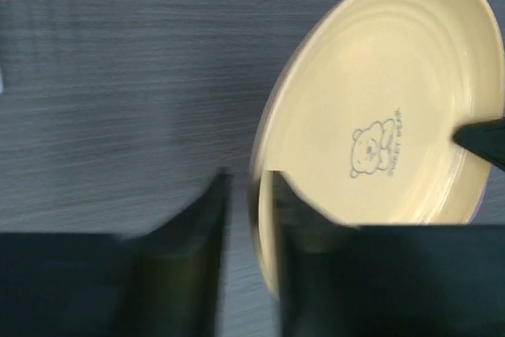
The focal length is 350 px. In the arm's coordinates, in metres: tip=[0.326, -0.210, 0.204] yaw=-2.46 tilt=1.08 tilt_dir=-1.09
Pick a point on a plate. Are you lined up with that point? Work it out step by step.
Plate: at (401, 66)
Going straight down, the gripper lands at: (184, 185)
Error right in the image ≈ 0.097 m
Error up in the image ≈ 0.066 m
Image right, in the arm's axes = (cos(yaw), sin(yaw)) = (cos(-2.46), sin(-2.46)) = (-0.777, -0.630)
Image up, in the arm's axes = (-sin(yaw), cos(yaw)) = (0.630, -0.777)
Move = error right × image right + error up × image up = 0.097 × (-0.777, -0.630) + 0.066 × (0.630, -0.777) = (-0.034, -0.112) m
Target = tip + move = (0.326, -0.210) + (-0.034, -0.112) = (0.292, -0.322) m
Length of the move = √((-0.034)² + (-0.112)²) = 0.117 m
Lined up (within 0.02 m)? 0.117 ≥ 0.02, so no
